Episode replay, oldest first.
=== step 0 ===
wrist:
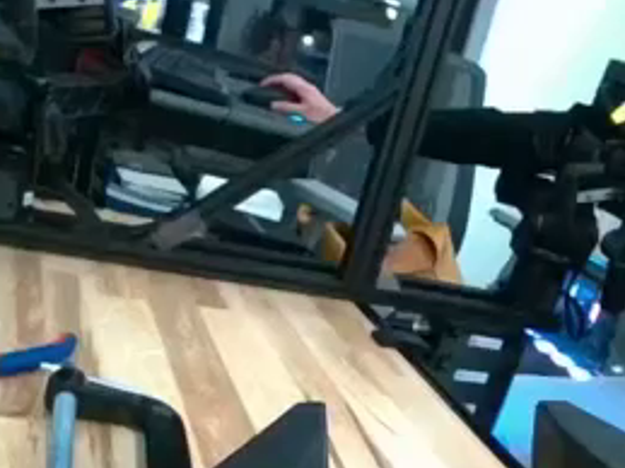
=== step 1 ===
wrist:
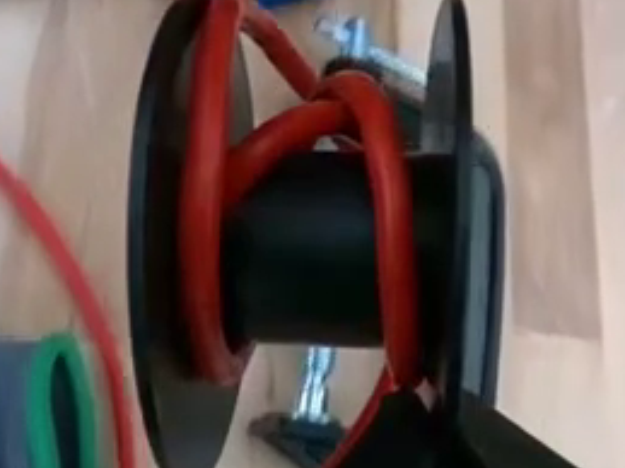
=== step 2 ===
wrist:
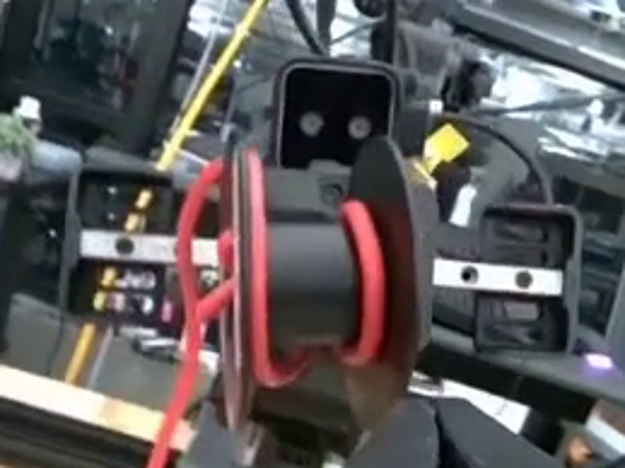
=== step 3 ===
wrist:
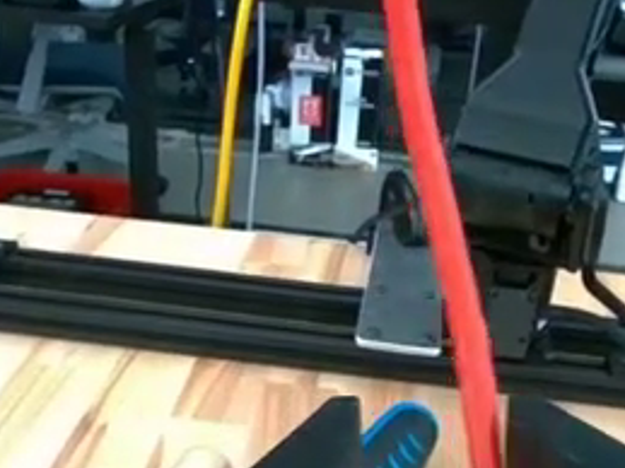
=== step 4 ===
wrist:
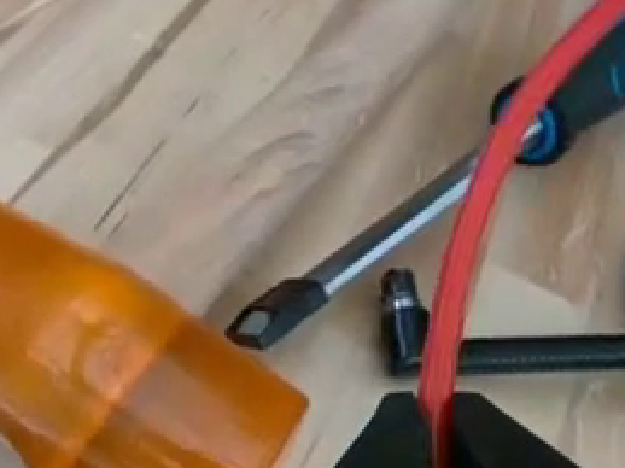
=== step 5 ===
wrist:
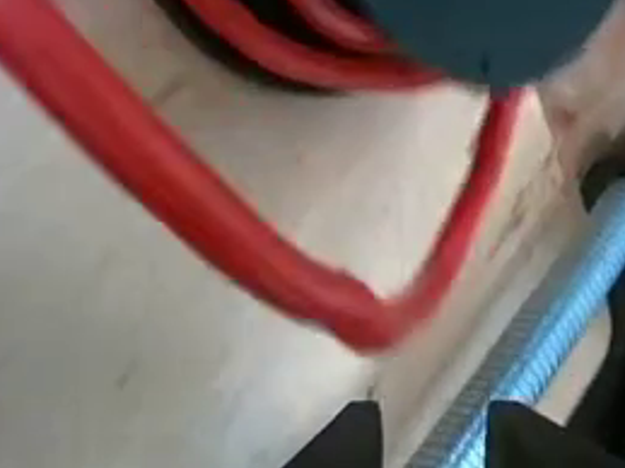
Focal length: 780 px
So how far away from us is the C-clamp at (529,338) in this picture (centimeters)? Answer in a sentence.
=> The image puts the C-clamp at (529,338) at a depth of 13.6 centimeters.
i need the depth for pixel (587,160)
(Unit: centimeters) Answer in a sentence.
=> Pixel (587,160) lies at roughly 17.4 centimeters from the camera.
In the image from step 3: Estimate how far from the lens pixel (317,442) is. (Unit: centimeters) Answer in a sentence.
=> The estimated depth of pixel (317,442) from the camera is 8.5 centimeters.
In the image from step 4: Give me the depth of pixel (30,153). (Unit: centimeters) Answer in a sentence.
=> Seen from the camera, pixel (30,153) lies at a depth of 22.9 centimeters.
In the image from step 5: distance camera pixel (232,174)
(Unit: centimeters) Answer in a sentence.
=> Along the camera's viewing axis, pixel (232,174) is 10.4 centimeters out.
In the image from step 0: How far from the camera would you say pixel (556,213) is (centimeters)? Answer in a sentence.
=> In camera coordinates, pixel (556,213) has a depth of 90.3 centimeters.
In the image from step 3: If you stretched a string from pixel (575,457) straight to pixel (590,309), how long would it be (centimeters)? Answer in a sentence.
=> Between pixel (575,457) and pixel (590,309), the distance is 47.3 centimeters.
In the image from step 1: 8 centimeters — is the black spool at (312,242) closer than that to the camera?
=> No.
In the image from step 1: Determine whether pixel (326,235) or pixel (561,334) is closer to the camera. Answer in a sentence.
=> Between pixel (561,334) and pixel (326,235), the nearer to the camera turns out to be pixel (326,235).
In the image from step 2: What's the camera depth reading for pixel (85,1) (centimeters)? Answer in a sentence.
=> The image puts pixel (85,1) at a depth of 338.2 centimeters.
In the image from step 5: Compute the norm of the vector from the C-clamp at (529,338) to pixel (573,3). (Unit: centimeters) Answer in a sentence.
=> Between the C-clamp at (529,338) and pixel (573,3), the distance is 6.4 centimeters.
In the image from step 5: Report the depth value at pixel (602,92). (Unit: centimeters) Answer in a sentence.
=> Seen from the camera, pixel (602,92) lies at a depth of 17.7 centimeters.
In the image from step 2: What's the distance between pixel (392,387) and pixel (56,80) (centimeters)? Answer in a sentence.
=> Pixel (392,387) and pixel (56,80) sit about 345.8 centimeters from each other.
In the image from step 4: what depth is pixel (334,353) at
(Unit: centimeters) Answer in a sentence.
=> By my estimate, pixel (334,353) is 21.8 centimeters from the camera.
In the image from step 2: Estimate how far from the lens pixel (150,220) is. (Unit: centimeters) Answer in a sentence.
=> From where the picture was taken, pixel (150,220) is about 27.8 centimeters away.
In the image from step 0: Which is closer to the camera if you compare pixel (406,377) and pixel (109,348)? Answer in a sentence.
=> From the camera's viewpoint, the closer of pixel (406,377) and pixel (109,348) is pixel (109,348).
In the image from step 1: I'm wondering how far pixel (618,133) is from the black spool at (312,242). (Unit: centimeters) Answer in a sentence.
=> The distance from the black spool at (312,242) to pixel (618,133) is 29.3 centimeters.
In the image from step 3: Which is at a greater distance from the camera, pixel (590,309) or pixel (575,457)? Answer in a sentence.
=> From the camera's viewpoint, the farther of pixel (590,309) and pixel (575,457) is pixel (590,309).
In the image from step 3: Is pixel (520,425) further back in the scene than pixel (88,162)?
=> No.
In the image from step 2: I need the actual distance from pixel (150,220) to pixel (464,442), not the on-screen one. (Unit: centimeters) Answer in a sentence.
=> The distance from pixel (150,220) to pixel (464,442) is 20.9 centimeters.
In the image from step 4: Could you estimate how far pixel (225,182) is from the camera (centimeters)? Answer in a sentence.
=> Pixel (225,182) has a depth from the camera of 22.4 centimeters.
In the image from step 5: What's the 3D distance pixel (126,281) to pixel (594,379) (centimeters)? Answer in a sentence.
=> The segment joining pixel (126,281) and pixel (594,379) has a length of 13.0 centimeters.
